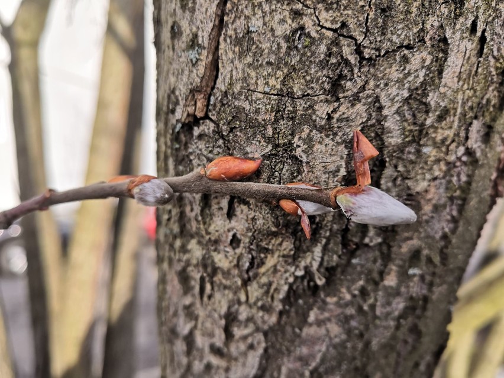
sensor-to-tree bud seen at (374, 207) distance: 4 in
